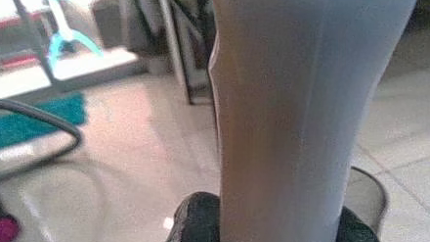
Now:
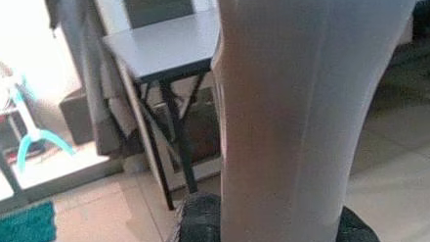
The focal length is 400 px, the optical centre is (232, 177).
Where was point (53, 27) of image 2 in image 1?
out of view
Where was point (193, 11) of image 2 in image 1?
out of view
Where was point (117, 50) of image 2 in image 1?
out of view
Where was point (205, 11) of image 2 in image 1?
out of view
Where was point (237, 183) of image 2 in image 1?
on the gripper
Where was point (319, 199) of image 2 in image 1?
on the gripper
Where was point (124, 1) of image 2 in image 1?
out of view
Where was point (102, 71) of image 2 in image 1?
out of view
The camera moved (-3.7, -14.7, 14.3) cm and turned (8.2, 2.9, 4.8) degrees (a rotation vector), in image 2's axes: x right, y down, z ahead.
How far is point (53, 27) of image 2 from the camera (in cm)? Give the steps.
In image 1: out of view, so can't triangulate
Depth ≈ 131.0 cm
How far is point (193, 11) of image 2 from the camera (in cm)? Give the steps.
In image 1: out of view, so can't triangulate
Depth ≈ 118.7 cm
